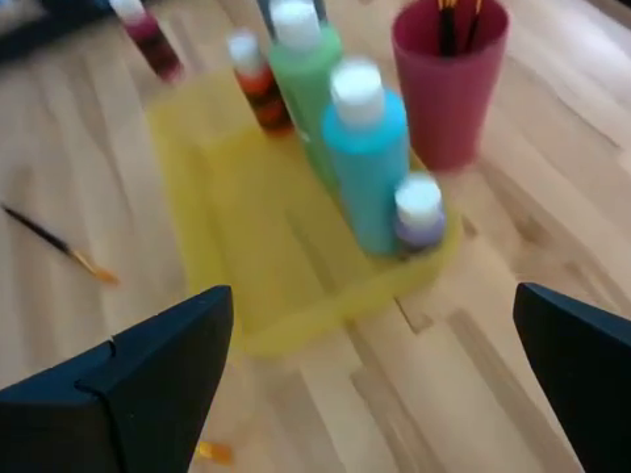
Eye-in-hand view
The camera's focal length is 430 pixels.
Find the distance between the surface at column 325, row 275 and the camera. In meters, please. Answer in a sentence.
The surface at column 325, row 275 lies at roughly 0.353 metres from the camera.

Looking at this photo, what's the depth of the surface at column 381, row 248, in meters? Answer in a sentence.
The surface at column 381, row 248 lies at roughly 0.332 metres from the camera.

How much is the distance from the surface at column 325, row 275 to the surface at column 381, row 248, in meters? Answer in a sentence.
A straight line from the surface at column 325, row 275 to the surface at column 381, row 248 would be 0.053 metres long.

Give me the depth of the surface at column 204, row 46. In meters, please. Answer in a sentence.
The depth of the surface at column 204, row 46 is 0.527 metres.

Camera-to-surface at column 82, row 312 range, in meters? Answer in a sentence.
In camera coordinates, the surface at column 82, row 312 has a depth of 0.393 metres.

How far off is the surface at column 162, row 411 from whoever took this picture, in meters? Answer in a sentence.
The camera is separated from the surface at column 162, row 411 by 0.074 metres.

What's the camera depth reading for the surface at column 585, row 95, in meters? Answer in a sentence.
The surface at column 585, row 95 sits 0.371 metres from the camera.

Is the surface at column 24, row 337 less than 0.3 metres away from where the picture was taken?
No

